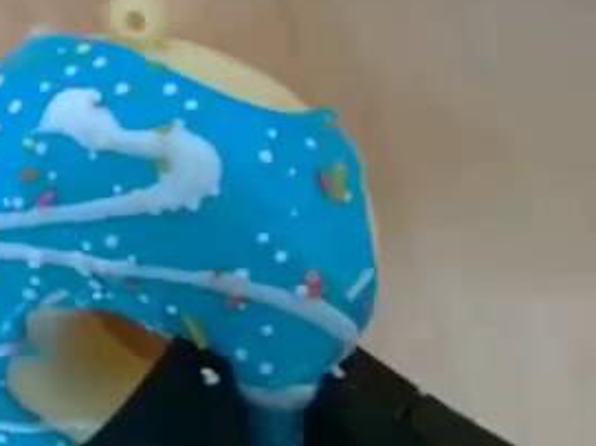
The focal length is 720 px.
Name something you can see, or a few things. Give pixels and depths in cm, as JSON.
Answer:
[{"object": "blue donut", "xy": [117, 282], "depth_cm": 8.3}]

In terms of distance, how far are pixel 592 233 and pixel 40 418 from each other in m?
0.090

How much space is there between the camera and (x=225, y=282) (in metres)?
0.081

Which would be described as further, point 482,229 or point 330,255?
point 482,229

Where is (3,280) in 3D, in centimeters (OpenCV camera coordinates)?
(-3.7, 0.7, 8.5)

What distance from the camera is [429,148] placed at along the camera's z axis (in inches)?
4.62

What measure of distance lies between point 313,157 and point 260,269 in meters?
0.014

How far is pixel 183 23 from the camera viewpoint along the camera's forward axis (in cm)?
11.1

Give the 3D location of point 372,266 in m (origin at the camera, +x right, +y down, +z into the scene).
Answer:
(0.008, 0.005, 0.087)

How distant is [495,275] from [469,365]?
0.017 m

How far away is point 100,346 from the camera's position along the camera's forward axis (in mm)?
98

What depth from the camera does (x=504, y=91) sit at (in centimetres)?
11.4

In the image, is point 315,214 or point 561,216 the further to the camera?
point 561,216

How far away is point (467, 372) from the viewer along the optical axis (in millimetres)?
131

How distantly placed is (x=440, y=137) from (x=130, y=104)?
5.6cm

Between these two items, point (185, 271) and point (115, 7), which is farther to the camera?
point (115, 7)

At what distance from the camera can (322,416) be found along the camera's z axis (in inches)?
3.04

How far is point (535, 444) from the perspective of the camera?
5.34 inches
